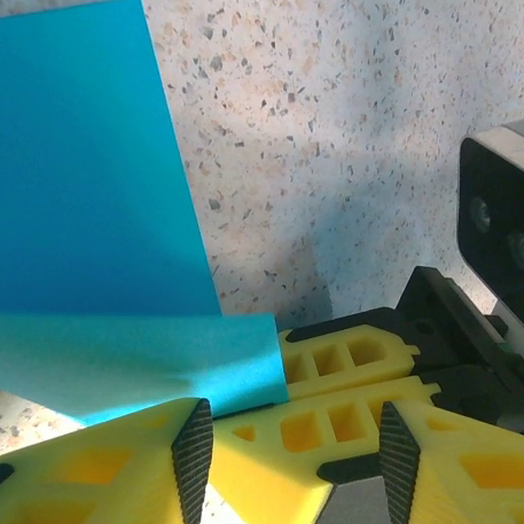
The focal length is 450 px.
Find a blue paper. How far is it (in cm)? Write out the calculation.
Position in the image: (59, 210)
Edges: (71, 8), (71, 312)
Apparent size = 312 - 8 = 304 px
True size ≈ 5.9 cm
Distance from the camera = focal length * true size / apparent size = 450 * 5.9 / 304 = 8.7 cm
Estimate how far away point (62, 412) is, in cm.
9.9
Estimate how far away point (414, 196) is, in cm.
21.0
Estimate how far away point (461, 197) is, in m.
0.127
